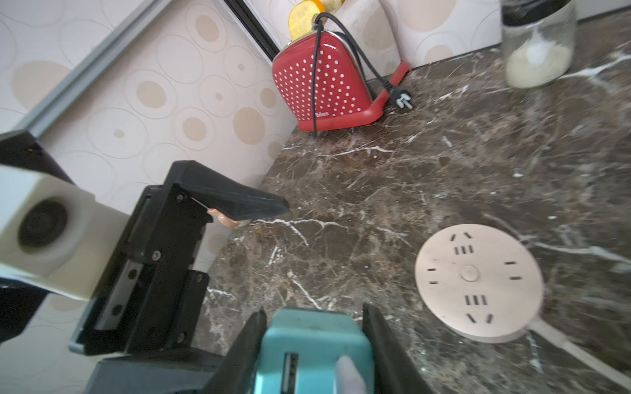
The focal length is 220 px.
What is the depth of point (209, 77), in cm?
61.2
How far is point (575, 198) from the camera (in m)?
0.22
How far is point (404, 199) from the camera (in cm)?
33.4
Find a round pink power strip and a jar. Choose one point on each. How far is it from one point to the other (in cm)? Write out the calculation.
Round pink power strip: at (478, 274), depth ≈ 20.9 cm
Jar: at (537, 22), depth ≈ 24.5 cm
Offset in the image plane ≈ 26.7 cm
Depth offset = 24.5 − 20.9 = 3.6 cm
Distance = √(offset in the image plane² + depth offset²) = √(26.7² + 3.6²) = 26.9 cm
